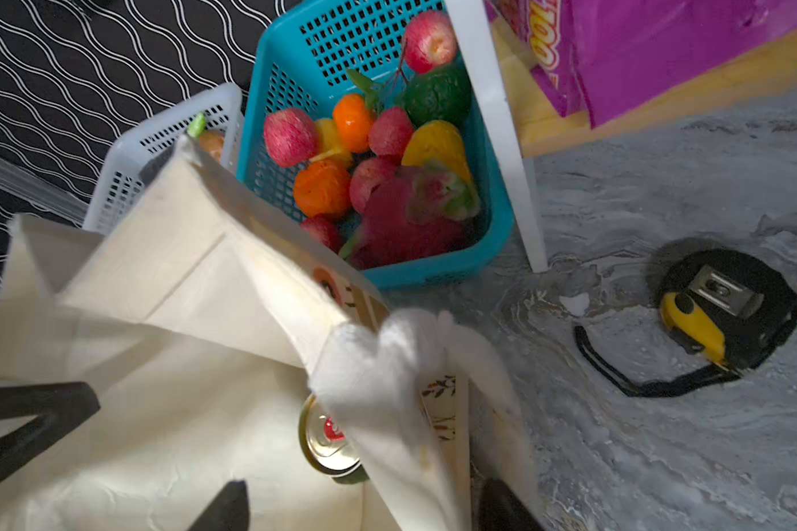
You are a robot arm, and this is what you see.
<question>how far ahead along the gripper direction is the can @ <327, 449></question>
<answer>114mm</answer>
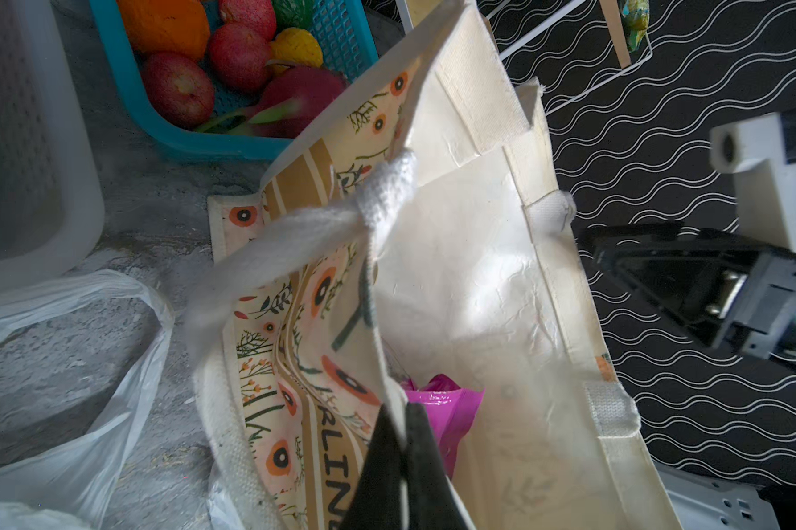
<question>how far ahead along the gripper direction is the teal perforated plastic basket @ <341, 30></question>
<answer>400mm</answer>
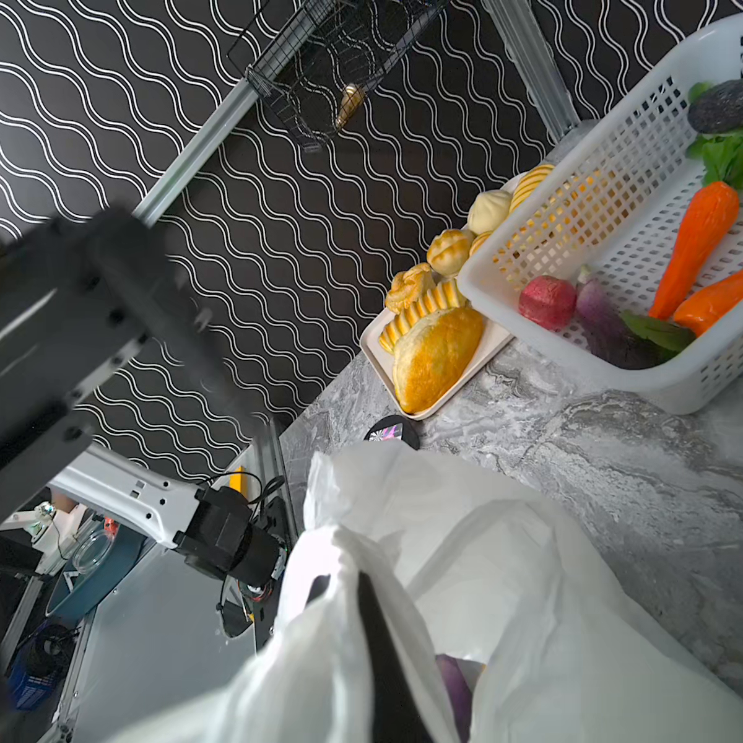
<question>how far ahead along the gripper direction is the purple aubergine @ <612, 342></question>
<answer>256mm</answer>
